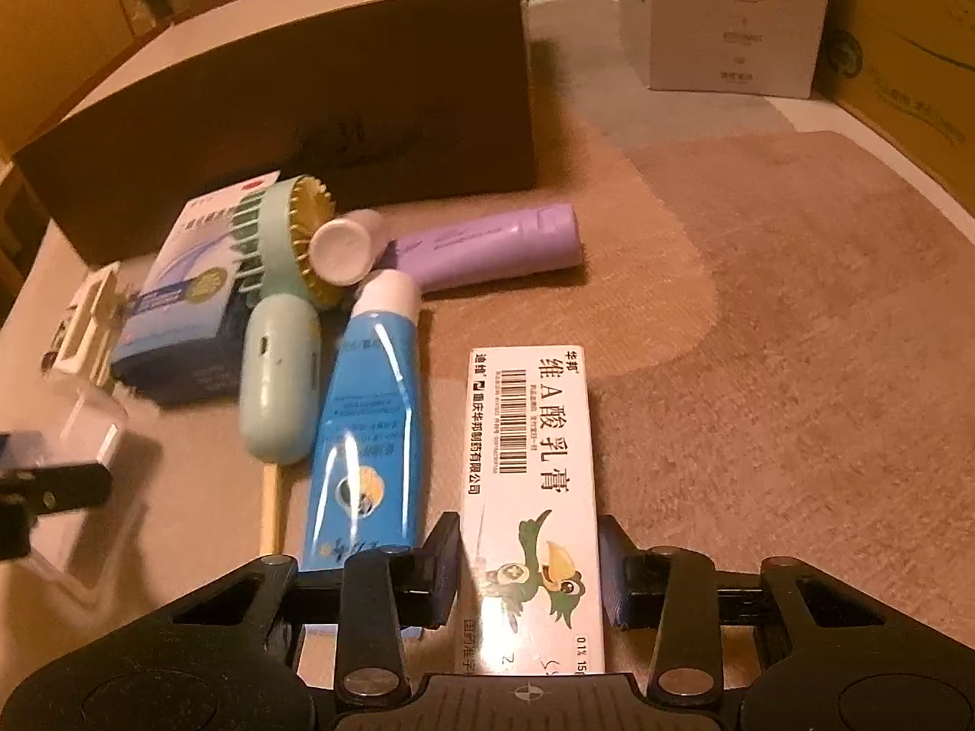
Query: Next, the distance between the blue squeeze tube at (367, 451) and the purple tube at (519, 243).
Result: Around 4.2 in, point to point.
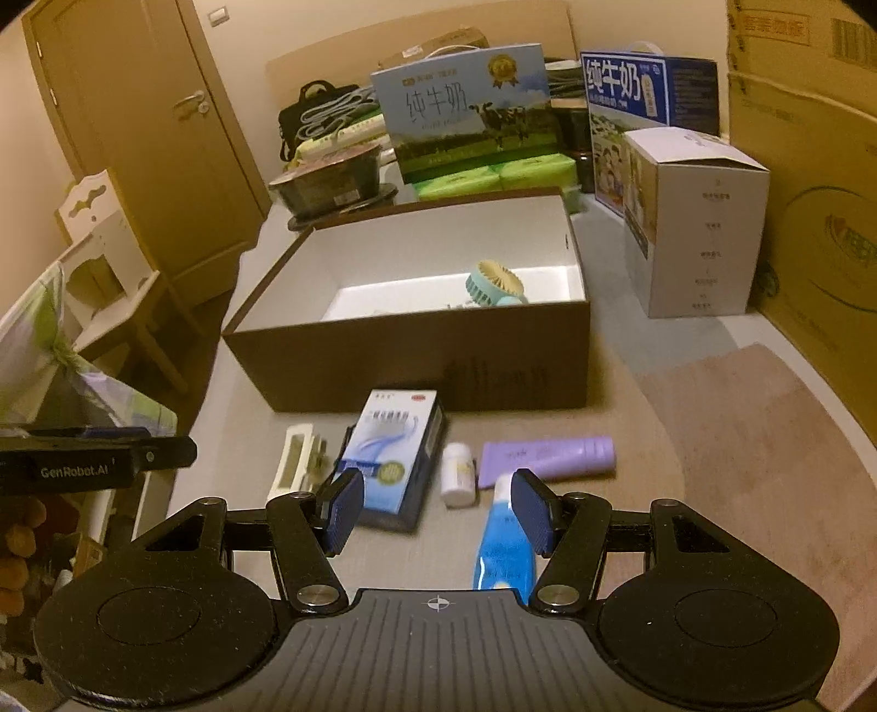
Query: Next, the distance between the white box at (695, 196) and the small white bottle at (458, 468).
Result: Around 13.2 in, point to point.
